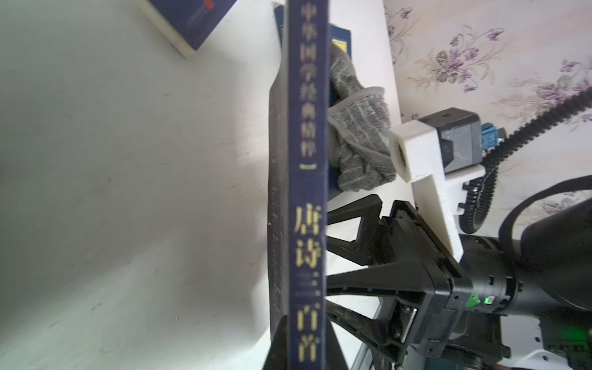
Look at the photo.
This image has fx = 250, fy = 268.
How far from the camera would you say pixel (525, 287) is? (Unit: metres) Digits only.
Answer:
0.175
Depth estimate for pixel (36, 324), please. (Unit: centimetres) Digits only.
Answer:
11.1
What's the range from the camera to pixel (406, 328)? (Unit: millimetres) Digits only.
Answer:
157
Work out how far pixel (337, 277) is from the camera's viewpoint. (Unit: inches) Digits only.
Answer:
6.6
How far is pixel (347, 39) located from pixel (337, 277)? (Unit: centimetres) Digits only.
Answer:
29.1
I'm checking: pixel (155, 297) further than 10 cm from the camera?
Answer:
Yes.
